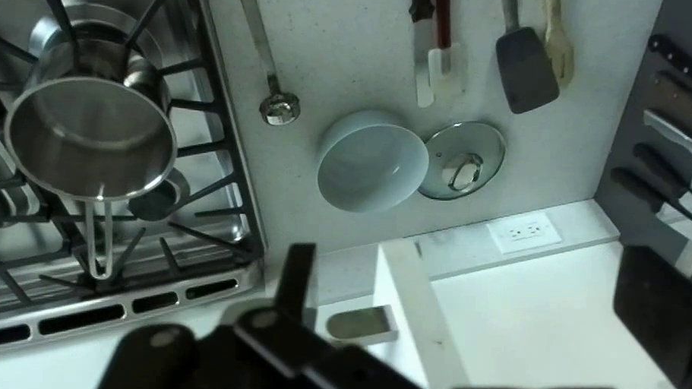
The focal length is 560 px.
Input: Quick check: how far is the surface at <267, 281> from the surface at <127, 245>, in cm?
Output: Roughly 24.7 cm
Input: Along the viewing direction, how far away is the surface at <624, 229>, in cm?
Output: Roughly 103.6 cm
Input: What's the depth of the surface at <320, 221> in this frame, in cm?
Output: Roughly 98.9 cm
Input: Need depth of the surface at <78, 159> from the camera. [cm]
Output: Roughly 69.8 cm
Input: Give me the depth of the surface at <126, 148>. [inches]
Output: Roughly 28.7 in
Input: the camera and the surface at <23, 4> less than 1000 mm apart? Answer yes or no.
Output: Yes
